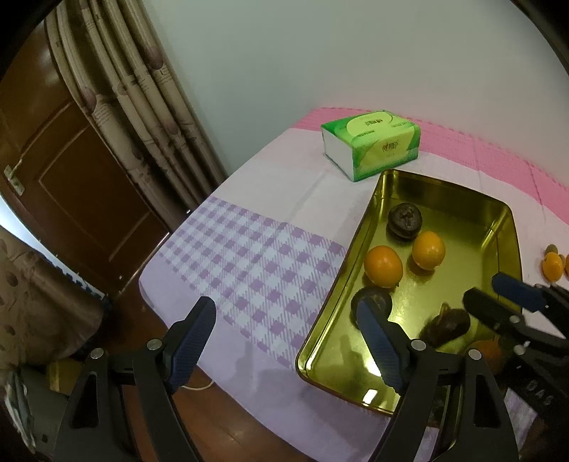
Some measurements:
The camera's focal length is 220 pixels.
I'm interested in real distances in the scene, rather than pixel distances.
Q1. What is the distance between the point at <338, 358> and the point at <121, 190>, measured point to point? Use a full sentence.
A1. The distance separating the point at <338, 358> and the point at <121, 190> is roughly 1190 mm.

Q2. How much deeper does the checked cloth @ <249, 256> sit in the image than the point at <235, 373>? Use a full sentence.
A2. Taking the point at <235, 373> as the reference, the checked cloth @ <249, 256> is farther away by 84 mm.

